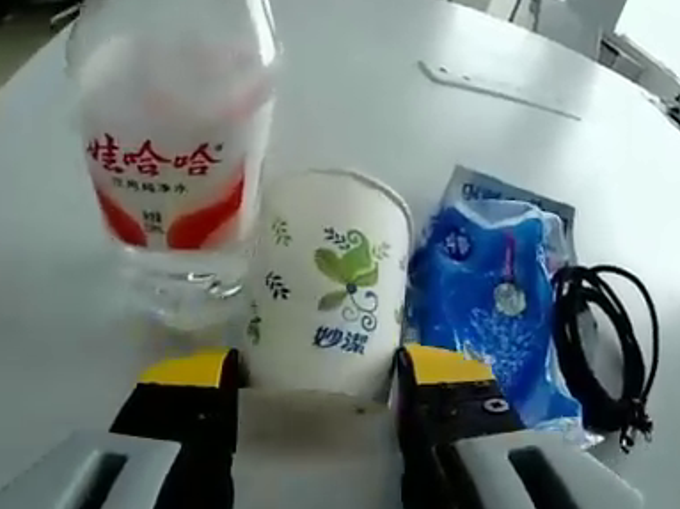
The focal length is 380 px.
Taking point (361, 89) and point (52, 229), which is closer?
point (52, 229)

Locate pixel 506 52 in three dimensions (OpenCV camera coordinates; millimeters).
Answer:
(333, -374, 597)

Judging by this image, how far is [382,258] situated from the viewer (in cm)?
12.0

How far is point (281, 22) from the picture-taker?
0.403m

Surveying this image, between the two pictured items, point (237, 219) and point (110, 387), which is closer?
point (237, 219)

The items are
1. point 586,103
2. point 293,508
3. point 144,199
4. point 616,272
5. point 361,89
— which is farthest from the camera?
point 586,103

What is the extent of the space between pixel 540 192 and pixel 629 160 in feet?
1.014

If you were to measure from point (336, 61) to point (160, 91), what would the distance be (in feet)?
1.109

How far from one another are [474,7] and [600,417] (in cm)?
363.4

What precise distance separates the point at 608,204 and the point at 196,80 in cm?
40.3

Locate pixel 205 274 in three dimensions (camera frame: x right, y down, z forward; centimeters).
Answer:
(-4.5, 0.8, 12.2)

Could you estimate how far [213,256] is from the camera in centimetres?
11.2

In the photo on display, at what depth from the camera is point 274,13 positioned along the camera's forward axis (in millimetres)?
425

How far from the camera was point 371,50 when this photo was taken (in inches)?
15.97

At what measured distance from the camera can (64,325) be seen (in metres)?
0.133

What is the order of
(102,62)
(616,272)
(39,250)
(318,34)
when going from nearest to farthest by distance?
1. (102,62)
2. (39,250)
3. (616,272)
4. (318,34)

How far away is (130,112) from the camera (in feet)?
0.219

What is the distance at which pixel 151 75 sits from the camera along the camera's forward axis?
6.3 cm

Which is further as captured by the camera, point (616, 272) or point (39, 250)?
point (616, 272)

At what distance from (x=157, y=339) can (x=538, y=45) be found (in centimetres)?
105.7

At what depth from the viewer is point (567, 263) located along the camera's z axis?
8.01 inches

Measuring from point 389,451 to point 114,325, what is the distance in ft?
0.422

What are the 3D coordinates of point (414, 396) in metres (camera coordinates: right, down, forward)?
(0.019, 0.037, 0.091)
